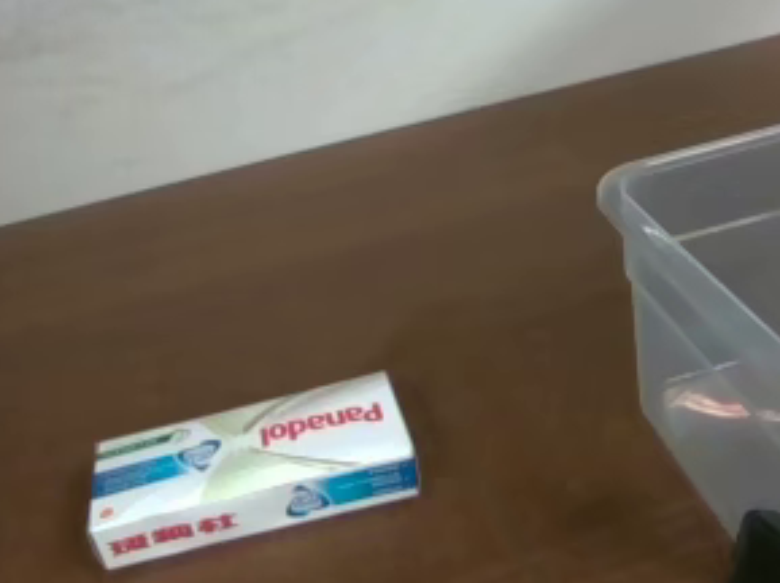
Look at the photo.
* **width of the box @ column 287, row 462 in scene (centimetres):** 4.7
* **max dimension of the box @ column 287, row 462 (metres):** 0.122
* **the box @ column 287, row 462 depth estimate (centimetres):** 32.6
